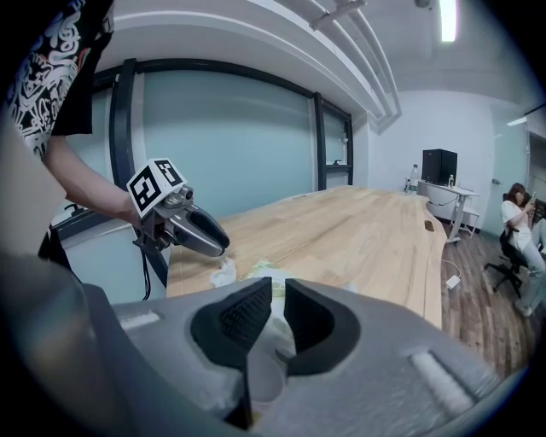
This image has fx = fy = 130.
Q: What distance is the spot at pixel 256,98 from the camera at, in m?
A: It's 0.851 meters away.
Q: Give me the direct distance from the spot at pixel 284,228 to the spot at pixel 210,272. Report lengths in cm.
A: It's about 25.4 centimeters.
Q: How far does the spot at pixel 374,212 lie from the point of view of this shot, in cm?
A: 47.4 centimeters from the camera.
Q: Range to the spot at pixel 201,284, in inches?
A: Its depth is about 8.4 inches.
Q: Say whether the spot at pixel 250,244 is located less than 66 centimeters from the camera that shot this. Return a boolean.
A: true
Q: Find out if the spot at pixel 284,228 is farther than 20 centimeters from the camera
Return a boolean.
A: true
